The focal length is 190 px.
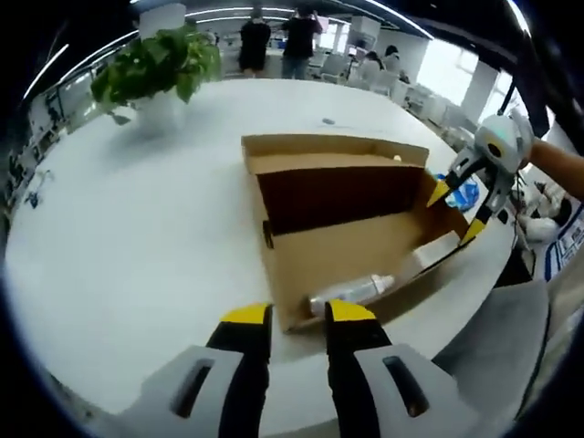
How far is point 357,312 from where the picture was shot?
0.289ft

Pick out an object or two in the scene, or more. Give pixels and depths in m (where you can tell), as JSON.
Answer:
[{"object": "brown cardboard shoe box", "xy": [365, 239], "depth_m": 0.276}, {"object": "long white carton", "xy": [429, 255], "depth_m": 0.198}, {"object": "potted plant", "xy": [156, 68]}, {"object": "grey mesh chair", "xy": [497, 338]}, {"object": "blue packet", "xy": [465, 192]}, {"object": "silvery tube", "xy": [351, 293], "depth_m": 0.193}]

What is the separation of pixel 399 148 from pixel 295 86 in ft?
2.228

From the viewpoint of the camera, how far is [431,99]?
10.410 ft

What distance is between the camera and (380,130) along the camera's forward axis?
0.565m

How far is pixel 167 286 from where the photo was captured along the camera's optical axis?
186mm

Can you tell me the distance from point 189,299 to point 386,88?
11.002 feet

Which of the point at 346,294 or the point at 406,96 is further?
the point at 406,96

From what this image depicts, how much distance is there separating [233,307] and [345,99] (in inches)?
35.18

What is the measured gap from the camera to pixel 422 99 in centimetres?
326.4

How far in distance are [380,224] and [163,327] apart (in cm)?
34.6

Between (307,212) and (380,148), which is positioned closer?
(307,212)

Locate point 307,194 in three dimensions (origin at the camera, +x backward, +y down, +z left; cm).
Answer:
(-24.3, -2.8, -1.0)

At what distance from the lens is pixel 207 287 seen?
0.652 feet

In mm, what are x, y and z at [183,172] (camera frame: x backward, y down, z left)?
(-308, -83, 215)

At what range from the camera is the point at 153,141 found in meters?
0.364

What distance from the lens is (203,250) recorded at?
0.227m

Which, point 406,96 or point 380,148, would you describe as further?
point 406,96
